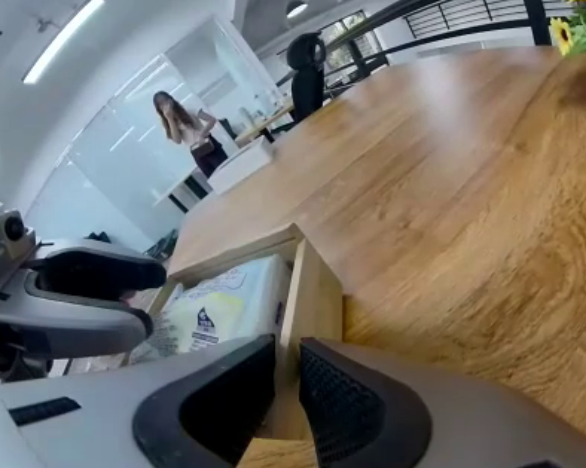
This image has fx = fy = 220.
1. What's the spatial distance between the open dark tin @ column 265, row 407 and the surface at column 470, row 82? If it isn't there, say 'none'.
none
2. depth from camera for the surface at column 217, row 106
The camera depth at the surface at column 217, row 106 is 118.4 in.
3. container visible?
yes
